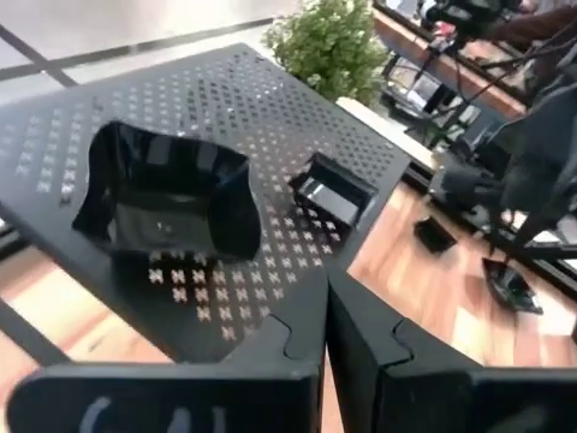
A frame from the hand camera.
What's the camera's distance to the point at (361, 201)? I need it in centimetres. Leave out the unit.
30.1
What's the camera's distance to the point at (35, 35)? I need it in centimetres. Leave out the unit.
217.4
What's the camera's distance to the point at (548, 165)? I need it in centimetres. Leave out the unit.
39.4
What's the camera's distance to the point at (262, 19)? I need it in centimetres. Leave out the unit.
371.2
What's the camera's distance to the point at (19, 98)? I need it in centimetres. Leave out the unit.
178.3
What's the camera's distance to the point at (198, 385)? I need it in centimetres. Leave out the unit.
3.4
